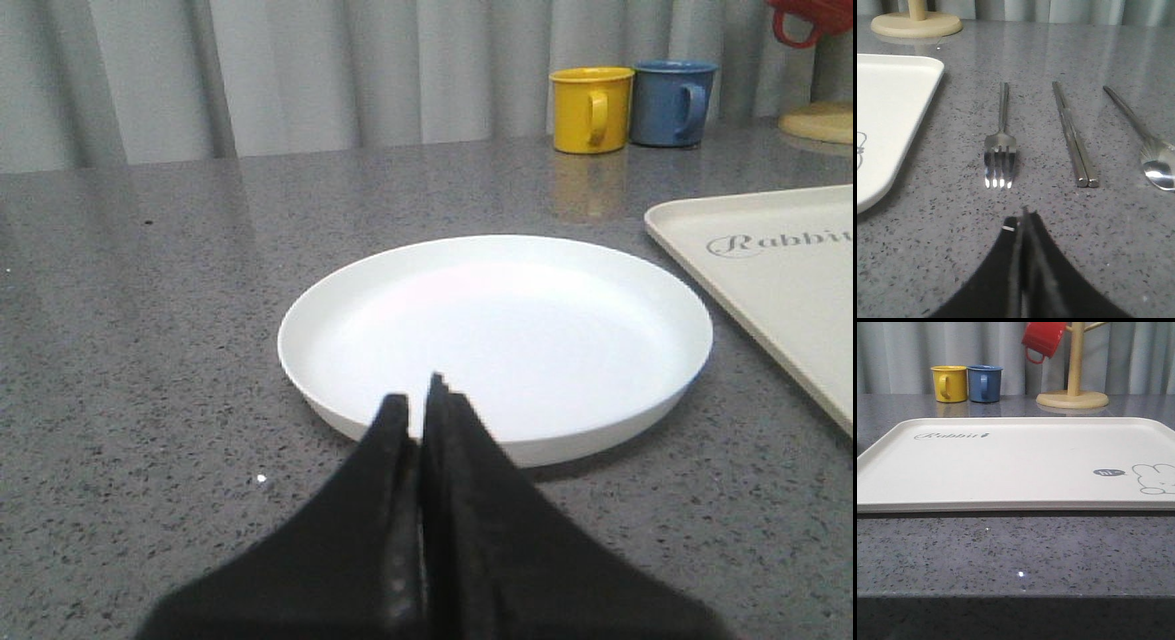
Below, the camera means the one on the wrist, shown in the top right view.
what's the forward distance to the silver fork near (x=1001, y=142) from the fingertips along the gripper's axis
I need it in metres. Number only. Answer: 0.132
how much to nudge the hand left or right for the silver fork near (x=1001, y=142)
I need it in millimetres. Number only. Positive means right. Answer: -17
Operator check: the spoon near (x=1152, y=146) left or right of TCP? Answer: right
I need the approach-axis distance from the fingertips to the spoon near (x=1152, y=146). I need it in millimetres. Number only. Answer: 155
